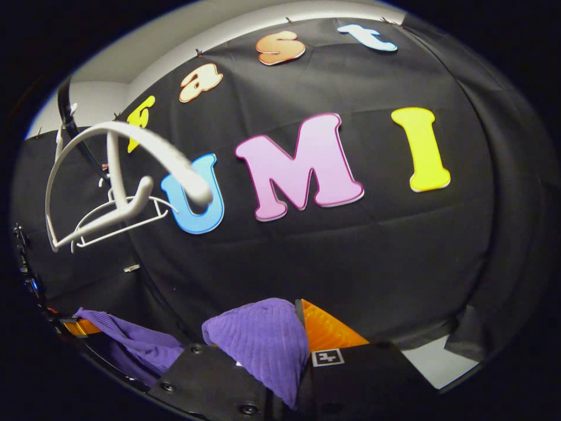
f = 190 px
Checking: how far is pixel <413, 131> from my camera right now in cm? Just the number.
37.0
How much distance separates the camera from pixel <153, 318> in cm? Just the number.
72.6
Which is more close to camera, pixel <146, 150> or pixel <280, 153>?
pixel <280, 153>
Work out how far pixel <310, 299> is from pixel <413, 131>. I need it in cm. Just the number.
67.1
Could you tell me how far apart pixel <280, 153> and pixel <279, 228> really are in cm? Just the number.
24.6
